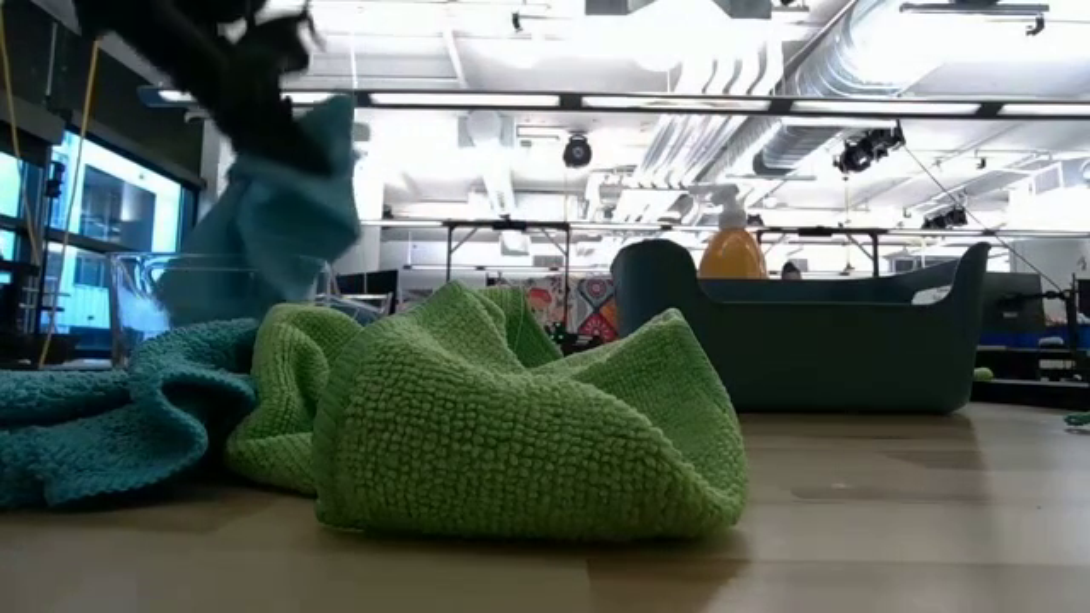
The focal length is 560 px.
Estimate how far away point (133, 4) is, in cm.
45.5
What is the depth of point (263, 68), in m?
0.436
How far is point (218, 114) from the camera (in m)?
0.488
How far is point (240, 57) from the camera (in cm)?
43.0
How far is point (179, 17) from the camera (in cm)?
47.1
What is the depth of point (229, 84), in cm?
42.6
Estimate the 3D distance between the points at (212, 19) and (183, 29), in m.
0.059
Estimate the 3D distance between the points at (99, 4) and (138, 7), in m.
0.028
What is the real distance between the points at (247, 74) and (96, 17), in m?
0.142
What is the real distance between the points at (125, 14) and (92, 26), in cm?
2.7
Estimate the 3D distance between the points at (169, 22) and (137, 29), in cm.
2.6
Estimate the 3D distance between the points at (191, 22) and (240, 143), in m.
0.133
